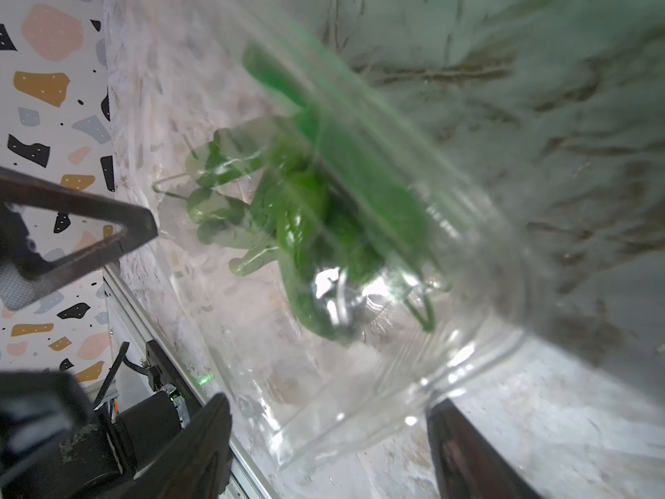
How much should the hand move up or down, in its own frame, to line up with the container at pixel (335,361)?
Down by 2.0 in

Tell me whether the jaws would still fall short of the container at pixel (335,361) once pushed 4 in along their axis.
No

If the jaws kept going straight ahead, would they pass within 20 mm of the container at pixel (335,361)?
No

